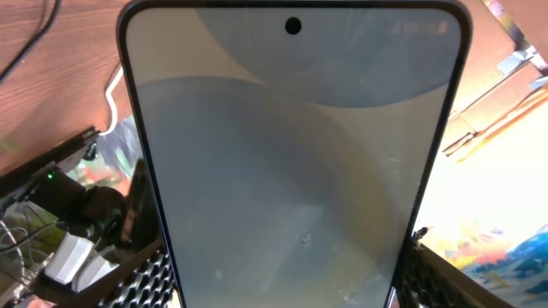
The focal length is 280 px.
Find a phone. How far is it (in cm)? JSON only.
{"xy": [292, 93], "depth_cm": 6.7}
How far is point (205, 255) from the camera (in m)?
0.089
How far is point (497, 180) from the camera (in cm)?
93.7
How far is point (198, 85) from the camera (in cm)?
6.7
